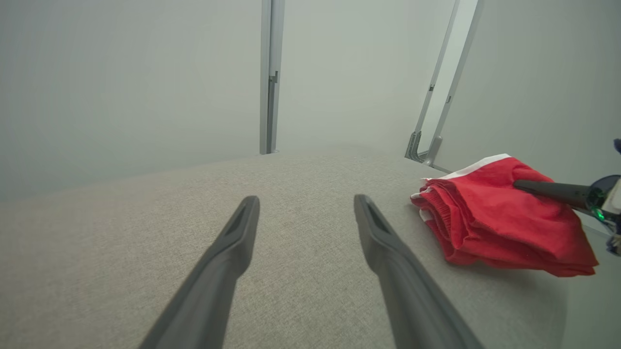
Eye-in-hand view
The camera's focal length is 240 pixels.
What's the length of the vector from the point at (121,191) to the point at (218,80), in mm? Reply in plain English.
Answer: That's roughly 438 mm.
I want to know how far the point at (121,191) is from the camera. (in mm) Reply in plain English.
Answer: 295 mm from the camera.
Any idea how far the point at (382,317) is from the point at (86,171), in mm? Reply in plain English.
Answer: It comes to 679 mm.
What's the depth to the point at (127,312), in mm? Reply in plain English.
Answer: I'd estimate 160 mm.
